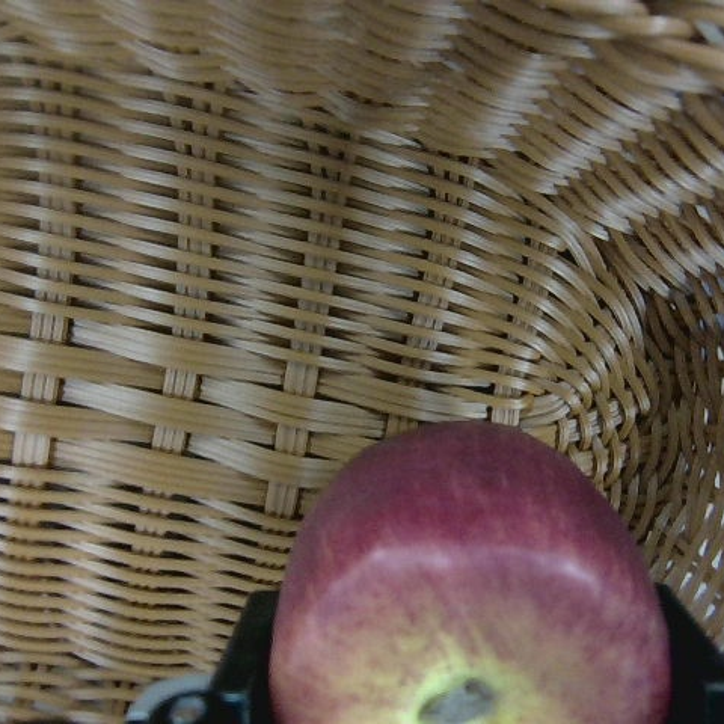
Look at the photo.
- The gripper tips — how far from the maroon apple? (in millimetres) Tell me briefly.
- My estimate: 54 mm.
